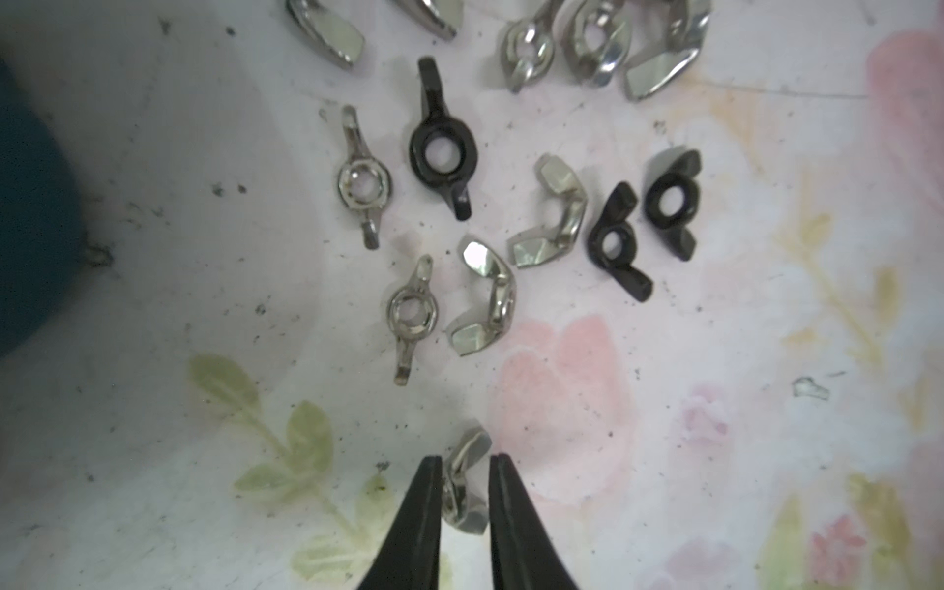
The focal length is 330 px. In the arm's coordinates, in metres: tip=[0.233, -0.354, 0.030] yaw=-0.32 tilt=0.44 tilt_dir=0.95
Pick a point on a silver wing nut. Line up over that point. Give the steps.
Silver wing nut: at (461, 485)
Going straight down, the gripper lands at: (461, 449)
Gap right in the image: about 0.001 m
Gap up in the image: about -0.011 m
Image right, in the arm's axes = (cos(yaw), sin(yaw)) = (cos(-0.32), sin(-0.32)) = (0.949, -0.315)
Image up, in the arm's axes = (-sin(yaw), cos(yaw)) = (0.315, 0.949)
Move = gap right * image right + gap up * image up = 0.001 * (0.949, -0.315) + (-0.011) * (0.315, 0.949) = (-0.003, -0.011) m
Goal = tip + move = (0.233, -0.354) + (-0.003, -0.011) = (0.230, -0.365) m
Length of the move = sqrt((-0.003)^2 + (-0.011)^2) = 0.011 m
Lined up before the move (within 0.02 m)? 0.011 < 0.02, so yes
